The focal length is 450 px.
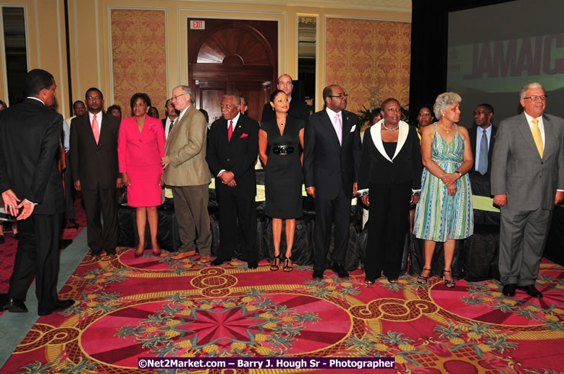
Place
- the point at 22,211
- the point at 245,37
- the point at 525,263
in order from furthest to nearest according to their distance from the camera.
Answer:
the point at 245,37 > the point at 525,263 > the point at 22,211

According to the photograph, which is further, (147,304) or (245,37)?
(245,37)

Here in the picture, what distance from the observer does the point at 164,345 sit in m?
2.77

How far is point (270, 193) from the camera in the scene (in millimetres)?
4071

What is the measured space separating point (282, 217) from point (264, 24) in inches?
230

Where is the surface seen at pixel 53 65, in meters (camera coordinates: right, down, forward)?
(-4.15, -2.21, 8.17)

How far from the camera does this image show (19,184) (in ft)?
9.94

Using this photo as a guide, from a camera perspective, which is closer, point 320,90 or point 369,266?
point 369,266

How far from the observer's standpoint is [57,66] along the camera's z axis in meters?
8.19

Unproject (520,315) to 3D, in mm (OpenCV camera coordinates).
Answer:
(1722, 923, 3237)

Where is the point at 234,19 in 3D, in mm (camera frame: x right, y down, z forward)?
(-918, -3216, 8626)

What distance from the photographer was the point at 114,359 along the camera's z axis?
8.62 ft

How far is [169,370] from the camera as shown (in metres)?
2.53

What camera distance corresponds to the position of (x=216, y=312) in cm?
326

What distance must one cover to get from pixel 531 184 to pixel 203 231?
9.59 ft

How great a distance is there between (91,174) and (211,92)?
4817 millimetres

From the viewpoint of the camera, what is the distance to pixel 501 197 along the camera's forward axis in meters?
3.52

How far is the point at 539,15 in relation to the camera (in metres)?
6.96

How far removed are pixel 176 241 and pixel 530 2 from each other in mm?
6550

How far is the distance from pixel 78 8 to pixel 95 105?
487 centimetres

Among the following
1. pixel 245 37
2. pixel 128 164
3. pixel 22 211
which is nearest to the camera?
pixel 22 211

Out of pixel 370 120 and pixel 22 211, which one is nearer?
pixel 22 211

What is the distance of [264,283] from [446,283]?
60.6 inches
